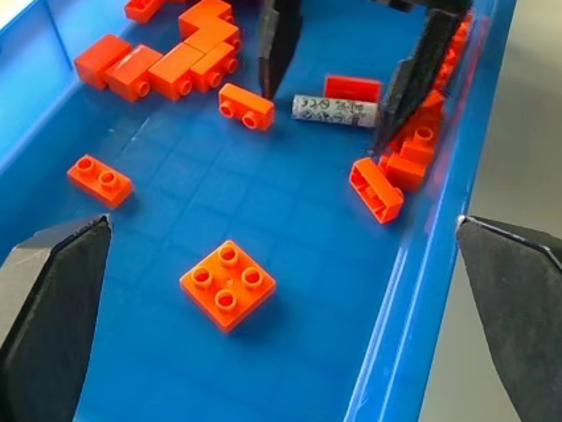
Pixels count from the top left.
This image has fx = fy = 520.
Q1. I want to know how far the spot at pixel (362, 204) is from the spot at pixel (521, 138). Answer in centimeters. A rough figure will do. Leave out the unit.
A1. 10

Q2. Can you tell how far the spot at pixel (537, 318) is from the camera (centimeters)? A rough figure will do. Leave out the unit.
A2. 8

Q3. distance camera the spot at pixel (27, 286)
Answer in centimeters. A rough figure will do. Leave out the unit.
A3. 7

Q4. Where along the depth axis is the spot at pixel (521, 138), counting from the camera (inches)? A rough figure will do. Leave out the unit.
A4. 11

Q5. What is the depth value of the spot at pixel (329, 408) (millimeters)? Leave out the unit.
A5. 202

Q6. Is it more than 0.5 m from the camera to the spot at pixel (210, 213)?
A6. No

